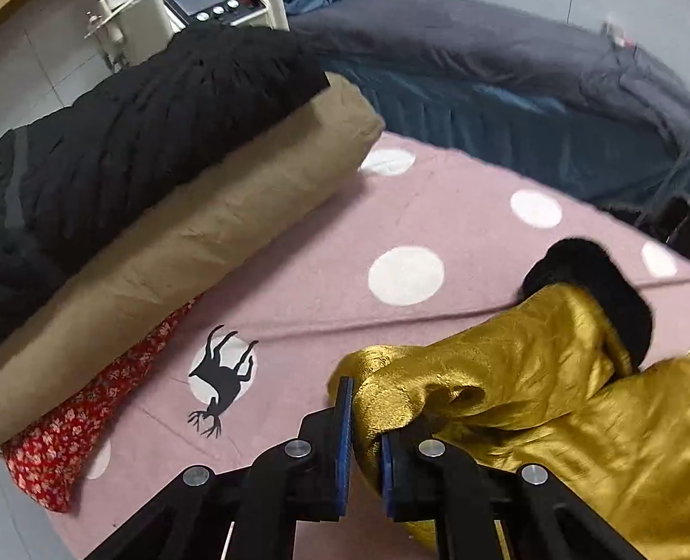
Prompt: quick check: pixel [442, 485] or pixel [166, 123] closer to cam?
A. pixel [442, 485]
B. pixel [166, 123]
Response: A

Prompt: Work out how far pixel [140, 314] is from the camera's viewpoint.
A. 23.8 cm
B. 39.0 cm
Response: A

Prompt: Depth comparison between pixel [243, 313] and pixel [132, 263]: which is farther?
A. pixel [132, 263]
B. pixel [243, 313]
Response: B

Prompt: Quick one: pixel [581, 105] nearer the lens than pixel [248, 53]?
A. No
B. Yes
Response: A

